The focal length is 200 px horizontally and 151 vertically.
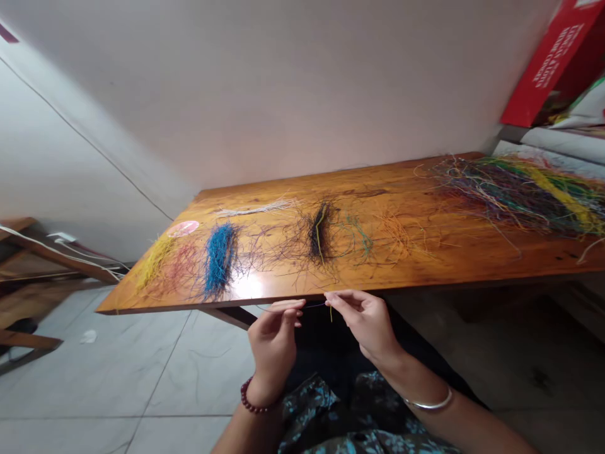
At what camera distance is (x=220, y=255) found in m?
0.494

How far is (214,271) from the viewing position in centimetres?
46.4

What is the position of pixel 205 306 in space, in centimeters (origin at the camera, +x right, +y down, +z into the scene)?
(-20.6, 22.3, 42.3)

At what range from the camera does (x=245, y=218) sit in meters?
0.664

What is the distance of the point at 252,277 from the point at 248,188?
22.44 inches

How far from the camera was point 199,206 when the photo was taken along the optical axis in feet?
2.702

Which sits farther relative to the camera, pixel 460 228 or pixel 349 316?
pixel 460 228

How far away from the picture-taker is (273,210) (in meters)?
0.671

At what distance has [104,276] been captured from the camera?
1550 millimetres

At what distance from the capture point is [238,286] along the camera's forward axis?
0.438m

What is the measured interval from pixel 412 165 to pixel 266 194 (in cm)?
59.4

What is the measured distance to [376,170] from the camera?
2.625 feet

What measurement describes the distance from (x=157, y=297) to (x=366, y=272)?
0.472 meters

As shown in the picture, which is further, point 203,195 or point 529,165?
point 203,195

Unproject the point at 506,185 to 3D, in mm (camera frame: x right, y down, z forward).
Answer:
(462, -126, 440)

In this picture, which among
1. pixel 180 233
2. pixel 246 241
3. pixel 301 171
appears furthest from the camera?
pixel 301 171

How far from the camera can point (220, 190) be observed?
89.4cm

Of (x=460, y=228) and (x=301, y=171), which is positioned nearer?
(x=460, y=228)

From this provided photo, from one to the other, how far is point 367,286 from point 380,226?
218 millimetres

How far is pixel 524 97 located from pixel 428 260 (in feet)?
2.553

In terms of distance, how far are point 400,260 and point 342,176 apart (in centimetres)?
54.2

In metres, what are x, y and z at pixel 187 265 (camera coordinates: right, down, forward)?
(-0.304, 0.133, 0.530)

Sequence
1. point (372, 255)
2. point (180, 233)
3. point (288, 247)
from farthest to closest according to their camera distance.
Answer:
point (180, 233) → point (288, 247) → point (372, 255)
